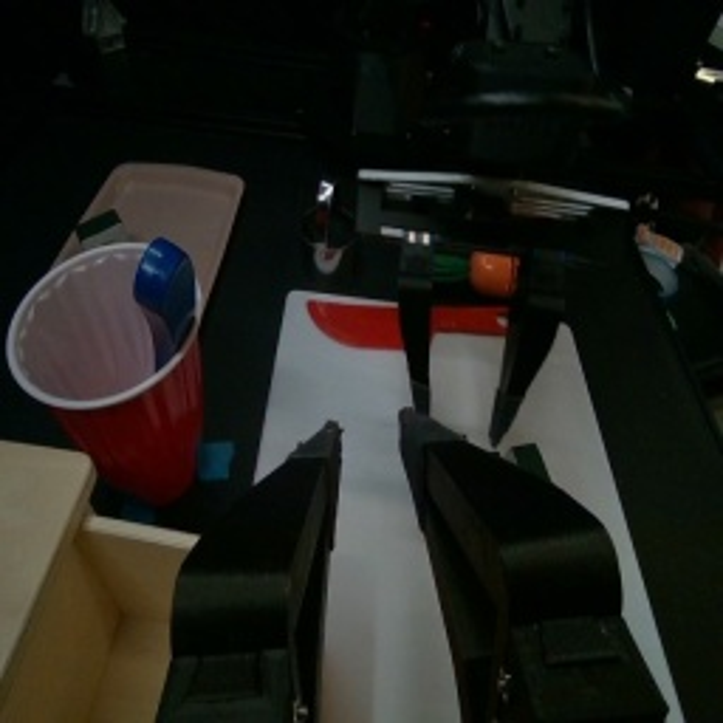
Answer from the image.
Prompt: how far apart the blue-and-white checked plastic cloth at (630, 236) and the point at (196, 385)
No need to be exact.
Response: No blue-and-white checked plastic cloth in this image.

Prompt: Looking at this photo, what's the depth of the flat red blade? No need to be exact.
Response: 37cm.

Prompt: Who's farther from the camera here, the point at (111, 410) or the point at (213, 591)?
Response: The point at (111, 410).

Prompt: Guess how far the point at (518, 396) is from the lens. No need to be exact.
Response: 27cm.

